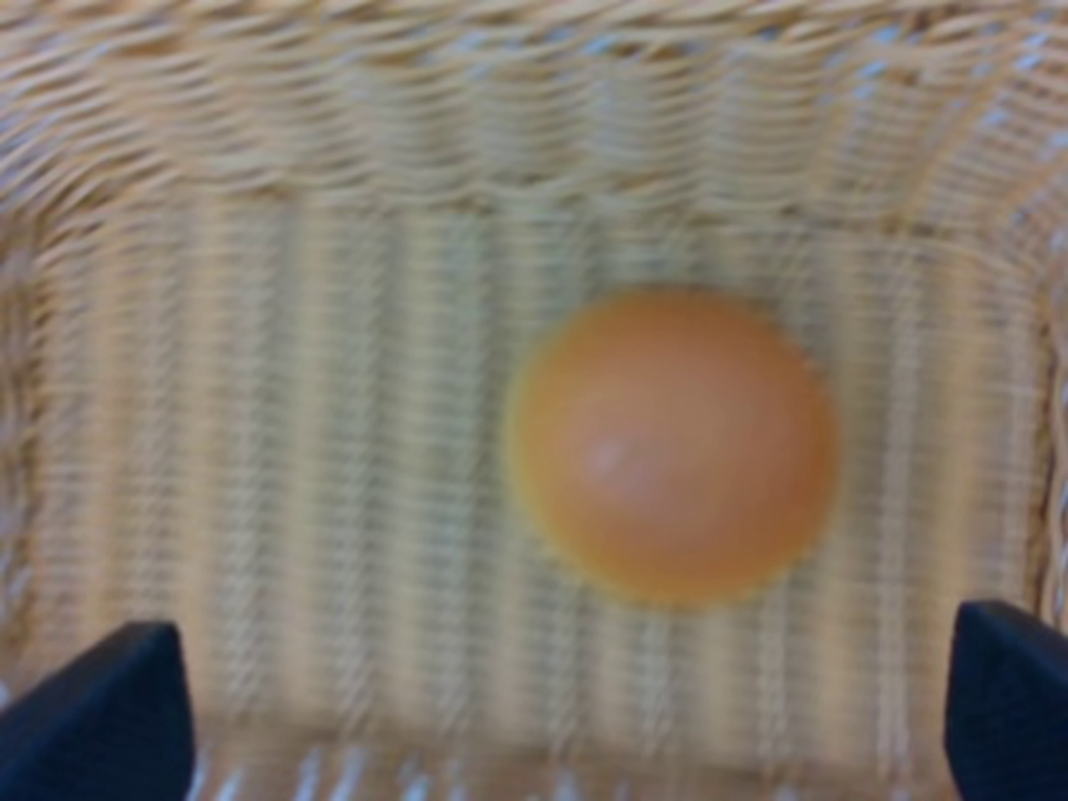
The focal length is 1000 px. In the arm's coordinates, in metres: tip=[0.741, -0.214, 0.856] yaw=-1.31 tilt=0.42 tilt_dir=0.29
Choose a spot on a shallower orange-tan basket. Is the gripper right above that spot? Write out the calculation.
Shallower orange-tan basket: pixel (297, 221)
Where the gripper would land: (556, 557)
Gap right in the image ≈ -0.060 m
Gap up in the image ≈ 0.077 m
Image right, in the arm's axes = (cos(yaw), sin(yaw)) = (cos(-1.31), sin(-1.31)) = (0.258, -0.966)
Image up, in the arm's axes = (-sin(yaw), cos(yaw)) = (0.966, 0.258)
Move = gap right × image right + gap up × image up = -0.060 × (0.258, -0.966) + 0.077 × (0.966, 0.258) = (0.059, 0.078) m
Target = tip + move = (0.741, -0.214) + (0.059, 0.078) = (0.800, -0.136) m
Distance to move = √(0.059² + 0.078²) = 0.098 m
Lined up (within 0.02 m)? 0.098 ≥ 0.02, so no
